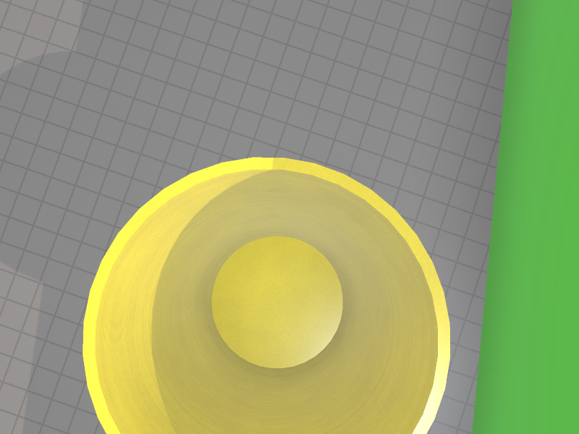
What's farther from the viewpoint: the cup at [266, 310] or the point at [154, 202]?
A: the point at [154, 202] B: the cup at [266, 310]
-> B
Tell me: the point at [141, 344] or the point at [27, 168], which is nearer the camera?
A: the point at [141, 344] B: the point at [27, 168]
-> A
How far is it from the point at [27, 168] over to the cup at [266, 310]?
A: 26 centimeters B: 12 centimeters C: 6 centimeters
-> B
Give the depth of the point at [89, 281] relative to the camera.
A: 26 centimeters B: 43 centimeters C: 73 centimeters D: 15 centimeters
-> A
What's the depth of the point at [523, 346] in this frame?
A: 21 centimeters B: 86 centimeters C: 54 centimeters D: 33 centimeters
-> A
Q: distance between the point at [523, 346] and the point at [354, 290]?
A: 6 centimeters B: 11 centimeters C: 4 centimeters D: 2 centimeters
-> A
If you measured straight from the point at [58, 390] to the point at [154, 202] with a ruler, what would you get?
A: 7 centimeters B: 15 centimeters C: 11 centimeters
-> B
